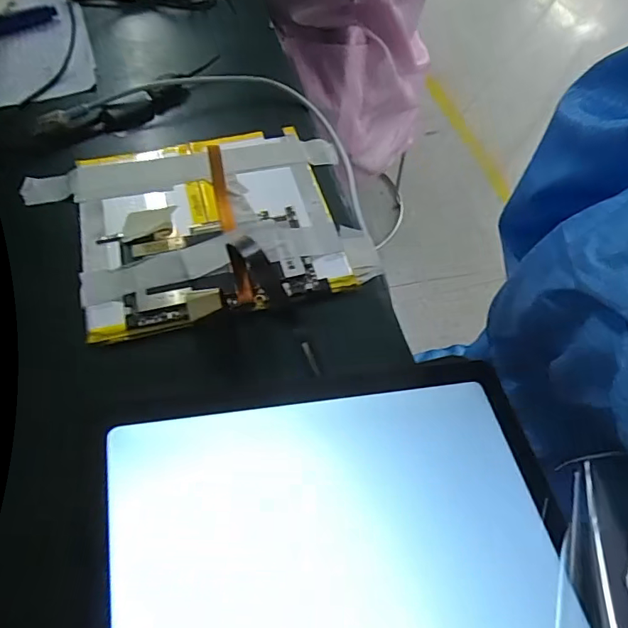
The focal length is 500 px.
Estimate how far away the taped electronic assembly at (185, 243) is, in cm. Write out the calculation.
Edge pixels: (81, 306), (371, 240)
Physical span ≈ 15.9 cm
Span in the image = √((371 - 81)² + (306 - 240)²) = 297 px
Depth = focal length · physical span / span in the image = 500 · 15.9 / 297 = 26.8 cm
